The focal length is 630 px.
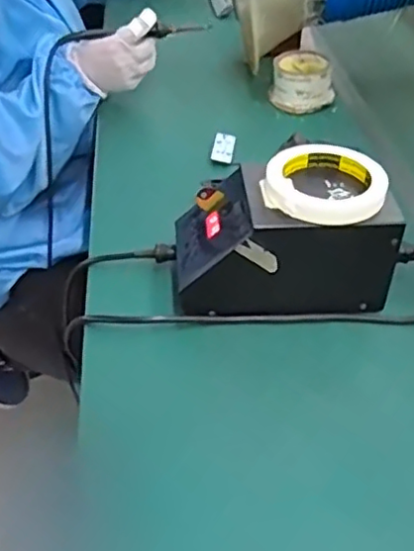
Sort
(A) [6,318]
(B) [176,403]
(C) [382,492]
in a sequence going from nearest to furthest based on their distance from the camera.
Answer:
1. (C) [382,492]
2. (B) [176,403]
3. (A) [6,318]

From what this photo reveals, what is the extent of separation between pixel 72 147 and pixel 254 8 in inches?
12.77

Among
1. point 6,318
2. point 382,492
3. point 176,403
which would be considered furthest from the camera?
point 6,318

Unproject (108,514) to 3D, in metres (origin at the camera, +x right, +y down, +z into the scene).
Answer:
(-0.078, 0.191, 0.514)

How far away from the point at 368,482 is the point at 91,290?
11.55 inches

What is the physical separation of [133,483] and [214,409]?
0.287 ft

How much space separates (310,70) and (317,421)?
0.583m

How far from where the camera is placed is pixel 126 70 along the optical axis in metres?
0.836

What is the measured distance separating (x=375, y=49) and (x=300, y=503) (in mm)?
761

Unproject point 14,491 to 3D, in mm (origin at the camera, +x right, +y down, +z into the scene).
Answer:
(-397, 446, 1345)

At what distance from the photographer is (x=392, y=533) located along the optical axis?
467 mm

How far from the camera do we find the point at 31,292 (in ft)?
3.811

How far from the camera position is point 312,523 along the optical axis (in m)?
0.495

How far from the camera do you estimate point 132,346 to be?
0.540 metres

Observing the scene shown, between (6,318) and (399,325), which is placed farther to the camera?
(6,318)

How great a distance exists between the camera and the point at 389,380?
1.694 ft

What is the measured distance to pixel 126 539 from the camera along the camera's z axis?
508 millimetres

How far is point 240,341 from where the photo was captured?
0.544 meters

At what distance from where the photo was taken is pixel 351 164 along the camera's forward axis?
21.77 inches

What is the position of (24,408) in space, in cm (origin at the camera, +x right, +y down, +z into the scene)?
(-39.2, 28.5, 139.3)

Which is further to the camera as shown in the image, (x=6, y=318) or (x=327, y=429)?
(x=6, y=318)

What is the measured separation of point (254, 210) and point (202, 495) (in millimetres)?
236

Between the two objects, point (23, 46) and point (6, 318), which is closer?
point (23, 46)
